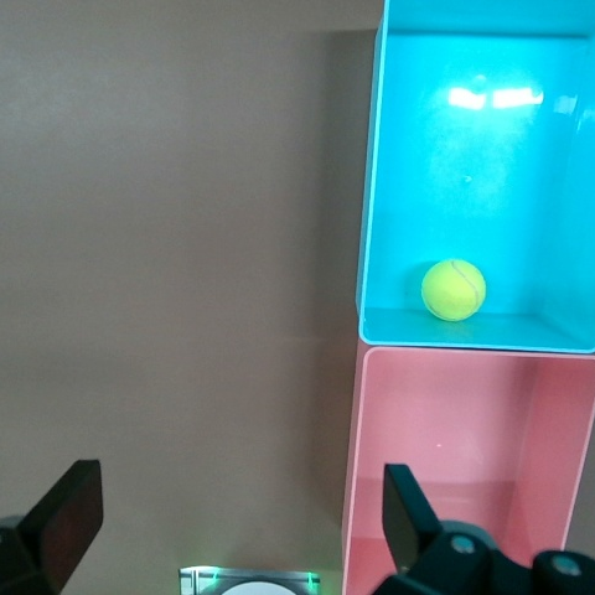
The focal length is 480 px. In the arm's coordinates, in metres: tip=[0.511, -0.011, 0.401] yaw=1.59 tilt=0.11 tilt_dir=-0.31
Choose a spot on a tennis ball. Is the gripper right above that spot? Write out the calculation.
Tennis ball: at (453, 288)
Where the gripper would land: (277, 273)
Gap right in the picture ≈ 0.184 m
Gap up in the picture ≈ -0.008 m
Picture right, in the arm's axes = (cos(yaw), sin(yaw)) = (cos(1.59), sin(1.59)) = (-0.019, 1.000)
Picture up, in the arm's axes = (-sin(yaw), cos(yaw)) = (-1.000, -0.019)
Move = gap right * picture right + gap up * picture up = 0.184 * (-0.019, 1.000) + (-0.008) * (-1.000, -0.019) = (0.005, 0.184) m
New position = tip + move = (0.511, -0.011) + (0.005, 0.184) = (0.516, 0.173) m
Distance to move = sqrt(0.005^2 + 0.184^2) = 0.184 m
Lined up (within 0.02 m)? 0.184 >= 0.02, so no
